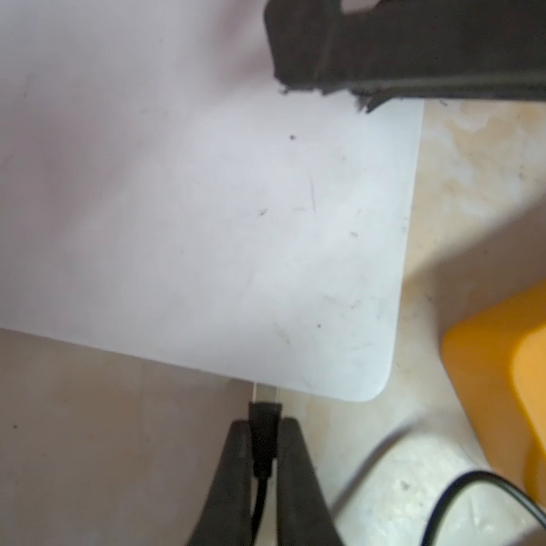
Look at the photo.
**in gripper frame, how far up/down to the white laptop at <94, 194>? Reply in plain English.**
The TCP, moving up or down in the tool frame to center on the white laptop at <94, 194>, needs to go 5.9 cm up.

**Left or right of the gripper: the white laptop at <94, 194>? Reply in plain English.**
The white laptop at <94, 194> is positioned to the gripper's left.

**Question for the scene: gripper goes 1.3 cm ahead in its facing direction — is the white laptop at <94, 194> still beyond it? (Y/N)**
Y.

